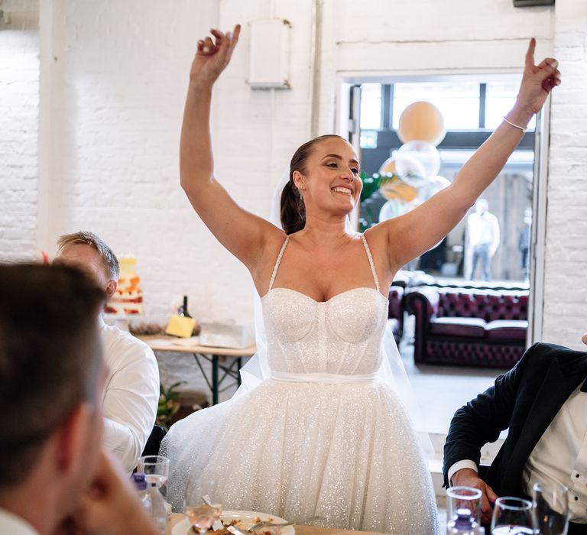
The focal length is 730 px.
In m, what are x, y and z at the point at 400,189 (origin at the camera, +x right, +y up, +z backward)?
(1.09, 0.79, -7.39)

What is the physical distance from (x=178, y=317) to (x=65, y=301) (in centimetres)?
437

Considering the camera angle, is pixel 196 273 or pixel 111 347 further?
pixel 196 273

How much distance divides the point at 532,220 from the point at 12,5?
3975 mm

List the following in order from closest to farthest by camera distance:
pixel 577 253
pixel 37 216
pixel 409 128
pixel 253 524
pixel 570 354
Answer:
1. pixel 253 524
2. pixel 570 354
3. pixel 577 253
4. pixel 37 216
5. pixel 409 128

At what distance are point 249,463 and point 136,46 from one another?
3.93 m

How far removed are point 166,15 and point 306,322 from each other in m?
3.67

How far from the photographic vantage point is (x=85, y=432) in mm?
565

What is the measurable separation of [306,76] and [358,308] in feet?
9.94

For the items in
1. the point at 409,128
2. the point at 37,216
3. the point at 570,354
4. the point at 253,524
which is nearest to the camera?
the point at 253,524

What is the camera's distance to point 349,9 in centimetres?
486

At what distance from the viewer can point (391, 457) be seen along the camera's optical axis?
82.3 inches

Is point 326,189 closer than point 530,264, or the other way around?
point 326,189

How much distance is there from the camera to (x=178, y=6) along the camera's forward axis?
16.9 feet

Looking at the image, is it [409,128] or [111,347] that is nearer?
[111,347]

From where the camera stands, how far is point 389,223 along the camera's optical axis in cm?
234

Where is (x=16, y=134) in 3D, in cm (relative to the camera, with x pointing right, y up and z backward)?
(-200, 96, -527)

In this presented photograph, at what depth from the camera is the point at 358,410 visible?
214cm

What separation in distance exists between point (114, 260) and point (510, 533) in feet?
5.07

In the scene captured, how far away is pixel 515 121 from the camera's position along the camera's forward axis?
2.12 metres

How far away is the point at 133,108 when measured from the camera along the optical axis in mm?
5254

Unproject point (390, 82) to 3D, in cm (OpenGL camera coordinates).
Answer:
(67, 128, -505)

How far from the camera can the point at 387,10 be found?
480cm
